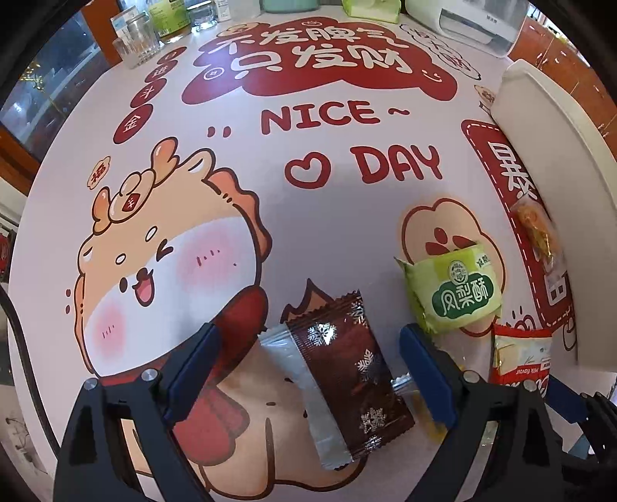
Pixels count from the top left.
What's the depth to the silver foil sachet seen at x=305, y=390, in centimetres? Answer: 9.2 cm.
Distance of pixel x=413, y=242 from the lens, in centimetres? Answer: 12.5 cm.
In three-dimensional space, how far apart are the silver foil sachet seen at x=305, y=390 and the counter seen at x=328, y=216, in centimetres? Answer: 9.0 cm.
